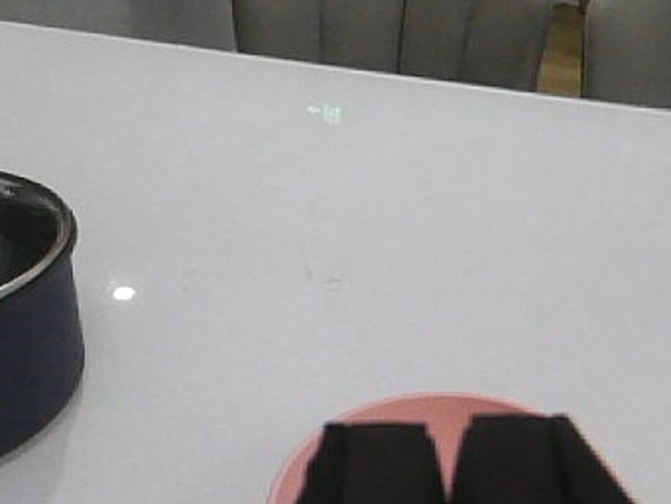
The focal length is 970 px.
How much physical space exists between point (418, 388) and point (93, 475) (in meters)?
0.166

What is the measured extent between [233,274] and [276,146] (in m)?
0.211

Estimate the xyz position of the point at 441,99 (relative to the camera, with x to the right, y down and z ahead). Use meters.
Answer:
(0.100, -0.144, 0.906)

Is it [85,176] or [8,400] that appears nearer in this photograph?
[8,400]

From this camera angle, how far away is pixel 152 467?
470mm

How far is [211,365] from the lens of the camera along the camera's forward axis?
0.540 metres

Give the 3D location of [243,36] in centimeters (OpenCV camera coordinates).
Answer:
(-13.6, -31.8, 144.3)

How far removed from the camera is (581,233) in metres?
0.670

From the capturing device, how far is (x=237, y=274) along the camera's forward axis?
62.5 centimetres

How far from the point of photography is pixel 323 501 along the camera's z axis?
9.5 cm

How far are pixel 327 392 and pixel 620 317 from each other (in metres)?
0.188

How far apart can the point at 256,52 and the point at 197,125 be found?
0.620m

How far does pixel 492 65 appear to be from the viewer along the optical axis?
132.7 centimetres

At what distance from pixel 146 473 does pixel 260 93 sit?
0.522 meters

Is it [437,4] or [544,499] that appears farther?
[437,4]

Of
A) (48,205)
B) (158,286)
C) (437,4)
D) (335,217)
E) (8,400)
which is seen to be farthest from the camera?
(437,4)

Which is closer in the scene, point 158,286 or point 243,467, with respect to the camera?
point 243,467

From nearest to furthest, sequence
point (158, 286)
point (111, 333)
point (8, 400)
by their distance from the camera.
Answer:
1. point (8, 400)
2. point (111, 333)
3. point (158, 286)

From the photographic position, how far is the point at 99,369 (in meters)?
0.540

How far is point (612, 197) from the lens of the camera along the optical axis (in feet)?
2.362

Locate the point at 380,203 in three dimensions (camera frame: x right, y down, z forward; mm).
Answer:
(33, -36, 715)

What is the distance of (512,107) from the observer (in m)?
0.889

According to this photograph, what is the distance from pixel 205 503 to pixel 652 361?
0.841 feet
